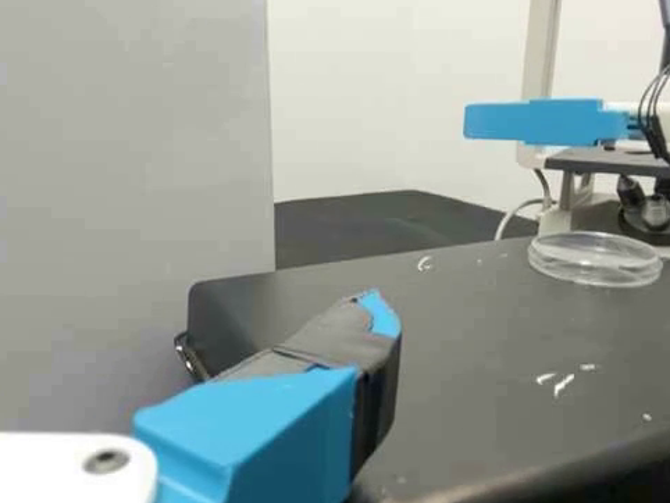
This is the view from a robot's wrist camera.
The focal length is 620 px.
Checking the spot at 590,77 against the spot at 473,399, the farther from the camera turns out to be the spot at 590,77.
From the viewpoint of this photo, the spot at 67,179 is 40cm away.
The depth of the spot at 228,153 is 46cm.
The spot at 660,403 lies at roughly 29cm from the camera.
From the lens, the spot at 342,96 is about 139cm away.
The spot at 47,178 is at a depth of 40cm.
